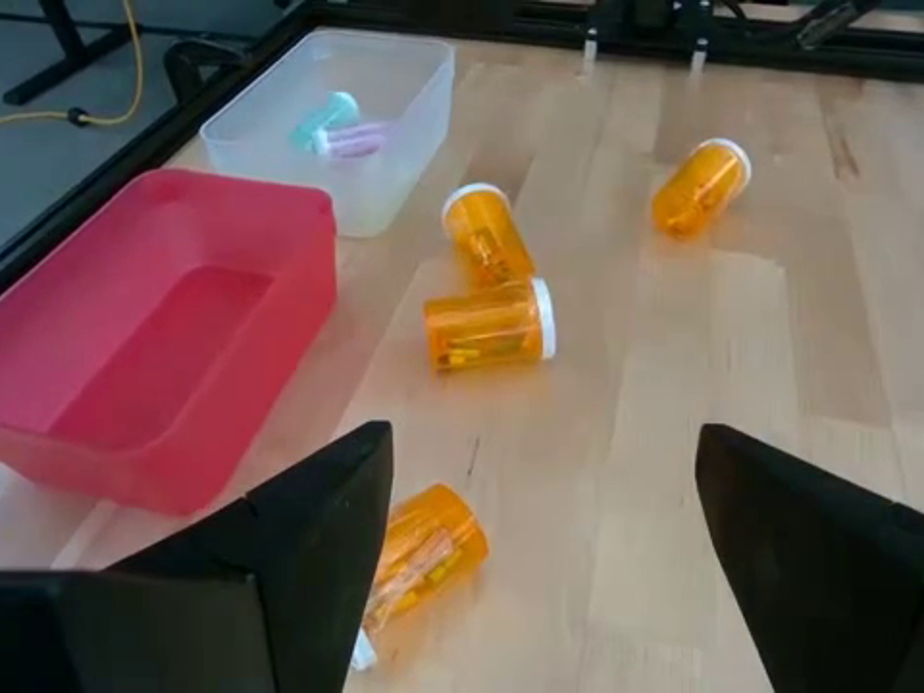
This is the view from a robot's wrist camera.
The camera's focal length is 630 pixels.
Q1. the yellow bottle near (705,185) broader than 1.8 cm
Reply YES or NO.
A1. YES

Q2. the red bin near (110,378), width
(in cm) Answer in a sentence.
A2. The width of the red bin near (110,378) is 13.8 cm.

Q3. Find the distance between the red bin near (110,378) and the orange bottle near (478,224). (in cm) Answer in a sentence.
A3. The distance of the red bin near (110,378) from the orange bottle near (478,224) is about 23.4 cm.

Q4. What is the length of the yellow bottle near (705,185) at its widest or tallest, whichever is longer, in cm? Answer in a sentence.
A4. The real-world length of the yellow bottle near (705,185) comes to approximately 8.0 cm.

